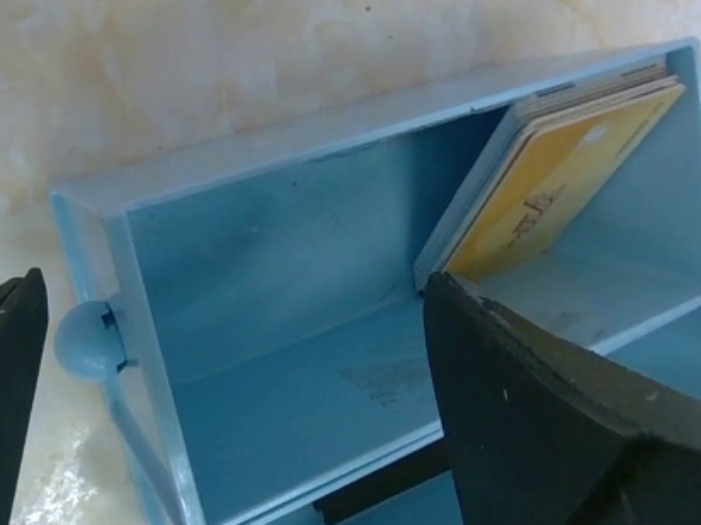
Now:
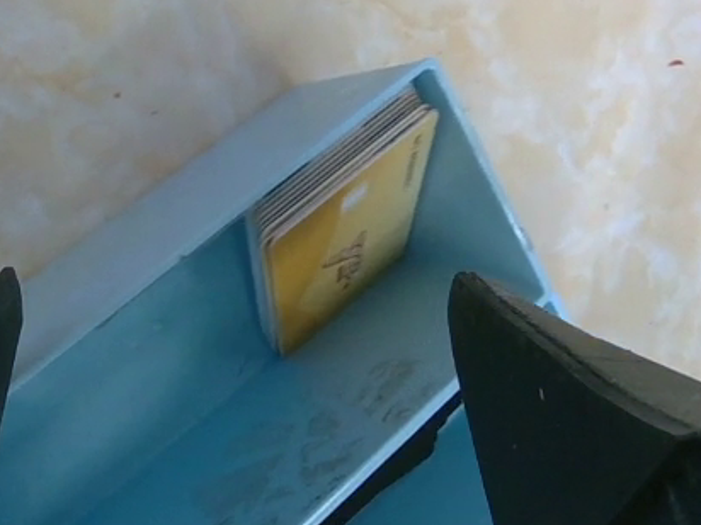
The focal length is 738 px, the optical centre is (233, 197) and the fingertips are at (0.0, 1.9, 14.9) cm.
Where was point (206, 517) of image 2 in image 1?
[362, 388]
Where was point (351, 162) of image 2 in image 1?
[605, 98]
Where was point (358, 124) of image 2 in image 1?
[616, 70]
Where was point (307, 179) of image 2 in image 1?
[569, 97]
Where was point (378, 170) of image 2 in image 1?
[620, 118]
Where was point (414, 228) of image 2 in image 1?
[589, 207]
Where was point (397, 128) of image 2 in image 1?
[648, 87]
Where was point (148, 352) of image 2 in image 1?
[315, 245]
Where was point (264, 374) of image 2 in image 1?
[406, 303]
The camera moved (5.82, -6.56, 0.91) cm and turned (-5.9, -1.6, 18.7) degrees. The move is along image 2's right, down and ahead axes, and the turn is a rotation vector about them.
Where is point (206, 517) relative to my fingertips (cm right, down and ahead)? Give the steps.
Same point in image 1: (362, 388)
Lens distortion: small
Corrected for the turn = (362, 388) rotated by (5.9, 1.6, -18.7) degrees = (422, 257)
Parallax in y = 257 - 517 = -260 px
Pixels from centre = 257 - 197 = 60 px
Depth = (focal length * move down - pixels from centre * move ahead) / parallax = (738 * (-6.56) - 60 * 0.91) / (-260) = (-4841.28 - 54.6) / (-260) = -4895.88 / (-260) = 18.8 cm
Right of the camera = (x - centre x) * depth / focal length = (206 - 233) * 18.8 / 738 = -0.7 cm
Down from the camera = (y - centre y) * depth / focal length = (517 - 197) * 18.8 / 738 = 8.2 cm
Offset = (right, down, depth) - fingertips = (-0.7, 8.2, 18.8) - (0.0, 1.9, 14.9) = (-0.7, 6.3, 3.9) cm
Would closing now pinch that exact spot? no
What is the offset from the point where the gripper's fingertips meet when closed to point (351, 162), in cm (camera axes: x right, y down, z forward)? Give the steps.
Same point in image 1: (605, 98)
Lens distortion: small
Corrected for the turn = (605, 98) rotated by (5.9, 1.6, -18.7) degrees = (575, -105)
Parallax in y = -105 - 162 = -267 px
Pixels from centre = -105 - 197 = -302 px
Depth = (focal length * move down - pixels from centre * move ahead) / parallax = (738 * (-6.56) - (-302) * 0.91) / (-267) = (-4841.28 - (-274.82)) / (-267) = -4566.46 / (-267) = 17.1 cm
Right of the camera = (x - centre x) * depth / focal length = (351 - 233) * 17.1 / 738 = 2.7 cm
Down from the camera = (y - centre y) * depth / focal length = (162 - 197) * 17.1 / 738 = -0.8 cm
Offset = (right, down, depth) - fingertips = (2.7, -0.8, 17.1) - (0.0, 1.9, 14.9) = (2.7, -2.7, 2.2) cm
Would closing now pinch that exact spot? no
